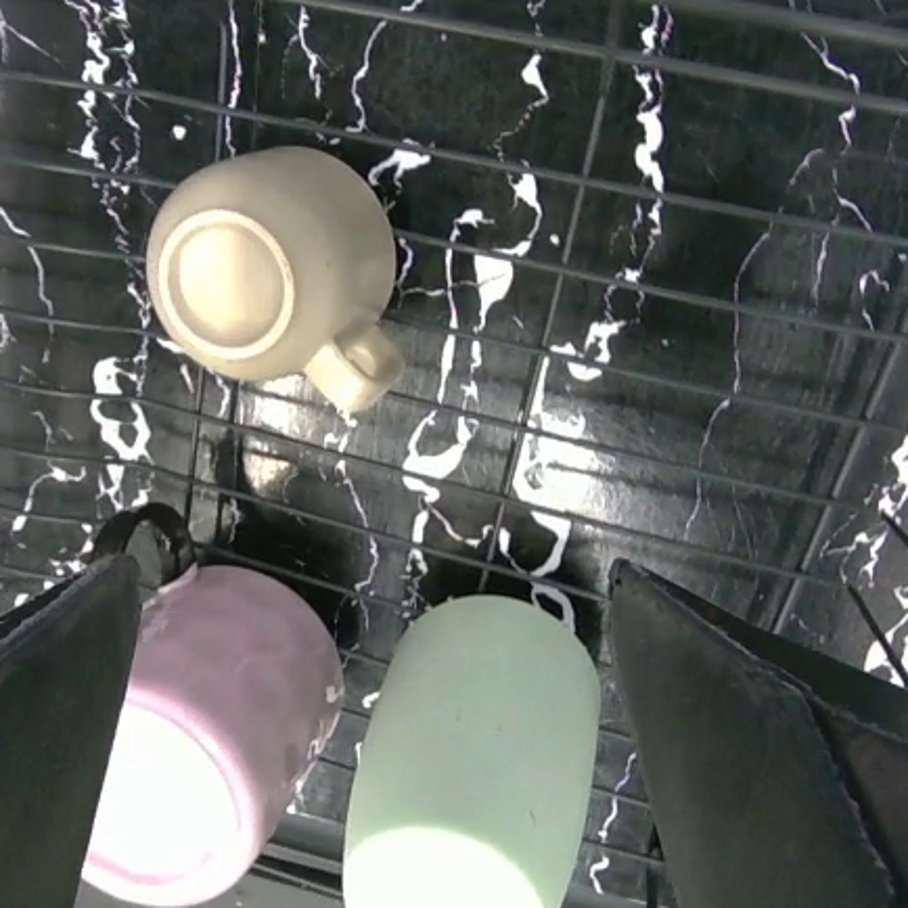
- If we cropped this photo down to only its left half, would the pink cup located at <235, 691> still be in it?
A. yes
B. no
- A
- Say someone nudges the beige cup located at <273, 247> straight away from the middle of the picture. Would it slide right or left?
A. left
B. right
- A
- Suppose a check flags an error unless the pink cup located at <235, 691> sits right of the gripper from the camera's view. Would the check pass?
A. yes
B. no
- B
